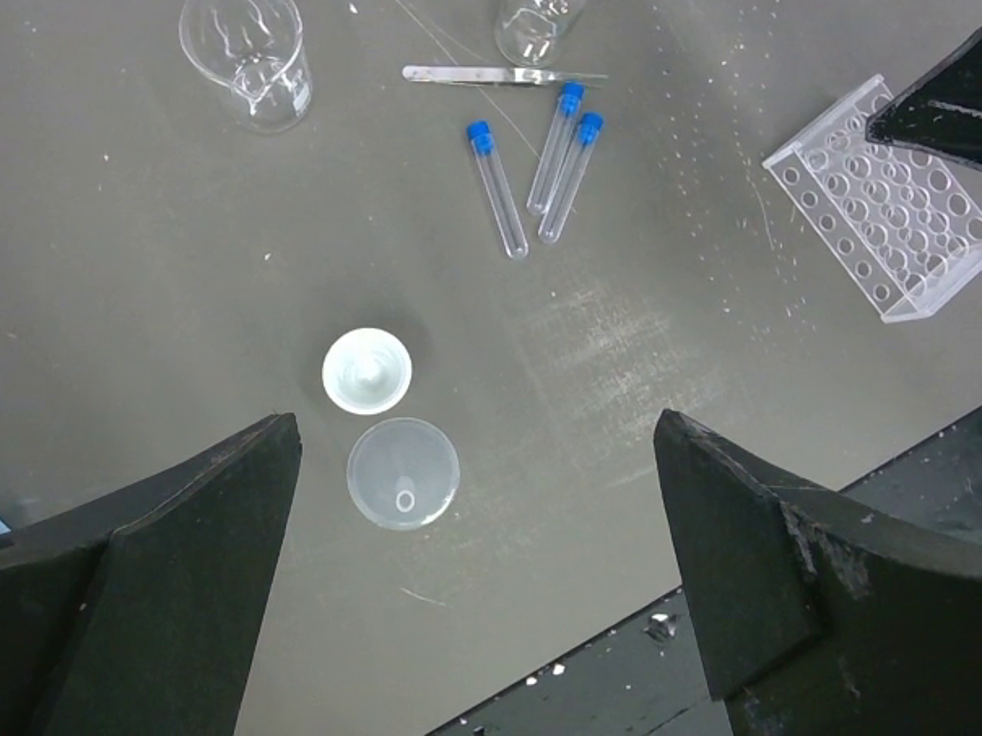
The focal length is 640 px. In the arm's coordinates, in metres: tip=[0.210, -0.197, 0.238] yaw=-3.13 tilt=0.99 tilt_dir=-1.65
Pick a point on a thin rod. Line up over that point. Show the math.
Thin rod: pixel (493, 72)
Going straight down, the gripper lands at: (427, 424)
Offset right in the picture ≈ 0.038 m
Offset up in the picture ≈ 0.214 m
Picture right, in the arm's axes = (cos(yaw), sin(yaw)) = (cos(-3.13), sin(-3.13)) = (-1.000, -0.012)
Picture up, in the arm's axes = (-sin(yaw), cos(yaw)) = (0.012, -1.000)
Move = offset right * picture right + offset up * picture up = 0.038 * (-1.000, -0.012) + 0.214 * (0.012, -1.000) = (-0.035, -0.214) m
Goal = tip + move = (0.210, -0.197) + (-0.035, -0.214) = (0.175, -0.411) m
Length of the move = sqrt((-0.035)^2 + (-0.214)^2) = 0.217 m
Lined up before moving (within 0.02 m)? 0.217 >= 0.02, so no
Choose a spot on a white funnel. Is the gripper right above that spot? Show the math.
White funnel: pixel (368, 369)
Going straight down, the gripper lands at: (427, 424)
Offset right in the picture ≈ -0.034 m
Offset up in the picture ≈ 0.029 m
Picture right, in the arm's axes = (cos(yaw), sin(yaw)) = (cos(-3.13), sin(-3.13)) = (-1.000, -0.012)
Picture up, in the arm's axes = (-sin(yaw), cos(yaw)) = (0.012, -1.000)
Move = offset right * picture right + offset up * picture up = -0.034 * (-1.000, -0.012) + 0.029 * (0.012, -1.000) = (0.034, -0.029) m
Goal = tip + move = (0.210, -0.197) + (0.034, -0.029) = (0.244, -0.226) m
Length of the move = sqrt(0.034^2 + (-0.029)^2) = 0.045 m
Lined up (within 0.02 m)? 0.045 >= 0.02, so no
